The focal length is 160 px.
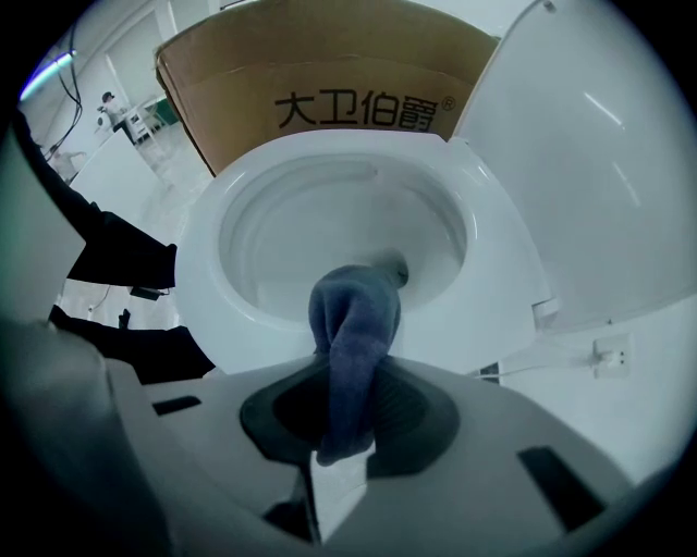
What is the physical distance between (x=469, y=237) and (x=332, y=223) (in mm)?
249

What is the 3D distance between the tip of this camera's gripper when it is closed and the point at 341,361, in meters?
0.020

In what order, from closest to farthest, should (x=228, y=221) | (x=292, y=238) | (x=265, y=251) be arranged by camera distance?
(x=228, y=221) → (x=265, y=251) → (x=292, y=238)

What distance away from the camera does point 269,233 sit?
0.874ft

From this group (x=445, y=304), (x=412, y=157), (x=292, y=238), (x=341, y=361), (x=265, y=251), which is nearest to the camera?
(x=341, y=361)

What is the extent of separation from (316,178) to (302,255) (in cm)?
14.5

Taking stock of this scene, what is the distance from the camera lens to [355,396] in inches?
3.18

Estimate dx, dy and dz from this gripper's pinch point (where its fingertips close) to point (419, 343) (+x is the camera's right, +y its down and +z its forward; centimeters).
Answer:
(6.6, 0.9, 2.6)

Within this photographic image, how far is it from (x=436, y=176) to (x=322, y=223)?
0.721ft

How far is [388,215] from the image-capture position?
1.103 feet

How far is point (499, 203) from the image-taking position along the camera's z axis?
0.168m

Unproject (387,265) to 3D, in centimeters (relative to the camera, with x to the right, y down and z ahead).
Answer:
(8.8, -1.8, 41.1)

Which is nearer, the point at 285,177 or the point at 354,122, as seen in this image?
the point at 285,177

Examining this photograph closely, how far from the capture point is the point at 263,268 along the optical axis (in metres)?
0.242

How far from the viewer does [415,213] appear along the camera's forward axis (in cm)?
31.5

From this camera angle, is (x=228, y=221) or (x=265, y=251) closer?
(x=228, y=221)

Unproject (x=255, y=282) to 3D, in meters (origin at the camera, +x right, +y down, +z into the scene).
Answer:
(-0.143, 0.014, 0.222)

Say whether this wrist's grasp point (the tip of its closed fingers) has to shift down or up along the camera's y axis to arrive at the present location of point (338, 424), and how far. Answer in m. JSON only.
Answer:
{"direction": "down", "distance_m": 0.039}

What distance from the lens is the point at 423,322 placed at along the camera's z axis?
0.450 ft

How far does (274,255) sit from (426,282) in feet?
0.958

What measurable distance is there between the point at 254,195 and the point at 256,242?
0.074 meters

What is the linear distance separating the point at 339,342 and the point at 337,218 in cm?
28.2

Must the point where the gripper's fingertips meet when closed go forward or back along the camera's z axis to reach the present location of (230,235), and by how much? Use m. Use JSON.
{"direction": "forward", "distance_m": 0.088}

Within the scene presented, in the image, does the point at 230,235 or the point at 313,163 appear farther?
the point at 313,163

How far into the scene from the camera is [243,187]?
19.5 centimetres

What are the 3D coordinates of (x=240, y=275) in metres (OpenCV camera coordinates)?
(-0.158, 0.004, 0.206)

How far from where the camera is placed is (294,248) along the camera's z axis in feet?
0.981
